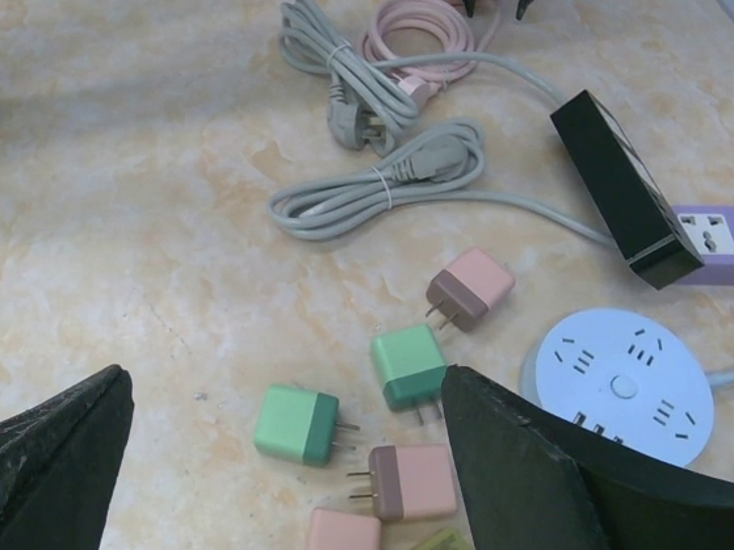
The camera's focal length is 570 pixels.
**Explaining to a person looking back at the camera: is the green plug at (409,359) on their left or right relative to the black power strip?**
Right

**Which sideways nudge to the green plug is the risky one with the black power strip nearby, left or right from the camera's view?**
Right

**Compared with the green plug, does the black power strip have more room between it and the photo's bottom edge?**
Yes

